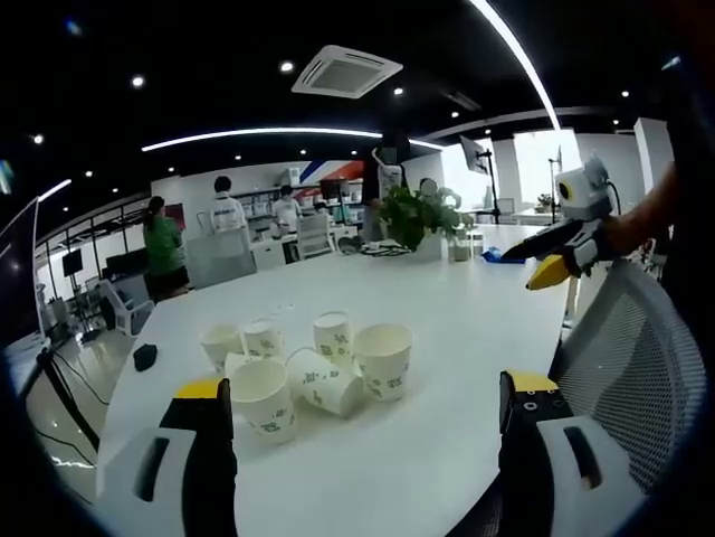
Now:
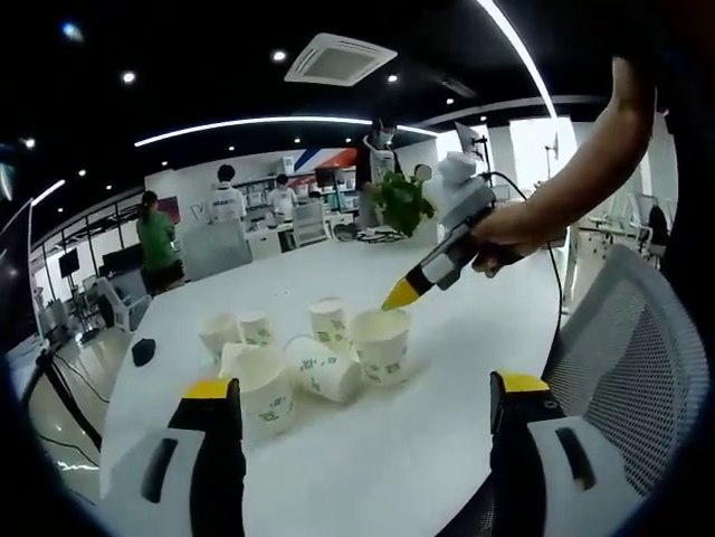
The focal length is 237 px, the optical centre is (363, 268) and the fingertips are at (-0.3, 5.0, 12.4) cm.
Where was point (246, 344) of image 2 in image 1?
[249, 355]
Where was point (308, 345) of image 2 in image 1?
[311, 358]
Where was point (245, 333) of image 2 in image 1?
[248, 345]
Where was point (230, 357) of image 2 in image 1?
[233, 368]
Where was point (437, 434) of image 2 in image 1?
[438, 448]
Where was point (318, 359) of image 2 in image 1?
[321, 373]
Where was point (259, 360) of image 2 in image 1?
[262, 372]
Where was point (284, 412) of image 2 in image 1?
[285, 423]
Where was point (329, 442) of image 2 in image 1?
[329, 454]
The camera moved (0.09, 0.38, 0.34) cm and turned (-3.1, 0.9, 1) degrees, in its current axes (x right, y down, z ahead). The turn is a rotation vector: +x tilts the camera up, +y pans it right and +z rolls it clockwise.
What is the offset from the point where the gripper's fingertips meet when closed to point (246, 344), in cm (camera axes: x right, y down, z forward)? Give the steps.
In image 1: (249, 355)
Lens distortion: too large to triangulate
Depth ~ 30.8 cm
Right of the camera ~ -17.4 cm
Down from the camera ~ 11.2 cm
Offset = (right, down, depth) - fingertips = (-17.4, 11.2, 30.8) - (-0.3, 5.0, 12.4) = (-17.1, 6.2, 18.4) cm
Between the fingers? no
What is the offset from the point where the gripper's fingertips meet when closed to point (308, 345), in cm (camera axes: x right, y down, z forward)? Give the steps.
In image 1: (311, 358)
Lens distortion: small
Without the rotation = (311, 358) rotated by (3.1, -0.9, -1) degrees = (310, 345)
Disparity in x = 310 - 308 = 2 px, too small to triangulate
Depth ~ 27.3 cm
Right of the camera ~ -6.7 cm
Down from the camera ~ 9.4 cm
Offset = (right, down, depth) - fingertips = (-6.7, 9.4, 27.3) - (-0.3, 5.0, 12.4) = (-6.4, 4.4, 14.9) cm
Between the fingers? no
